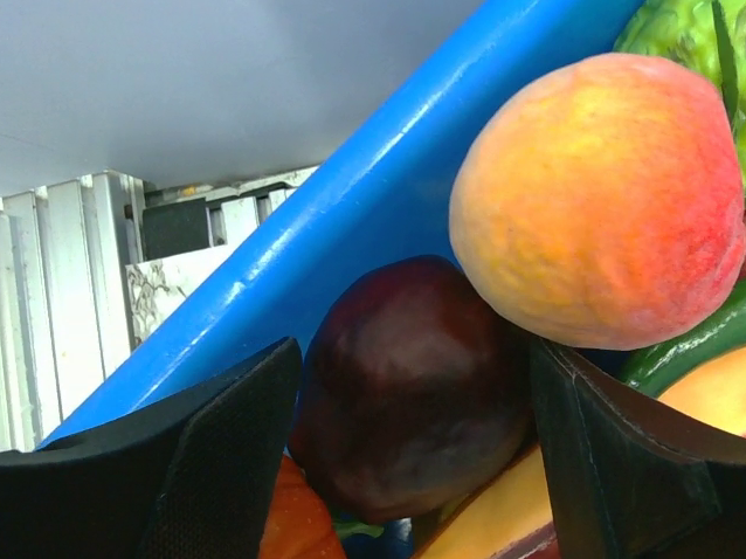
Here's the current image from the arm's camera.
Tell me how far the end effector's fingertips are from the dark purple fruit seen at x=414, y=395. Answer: I estimate 2.5 cm.
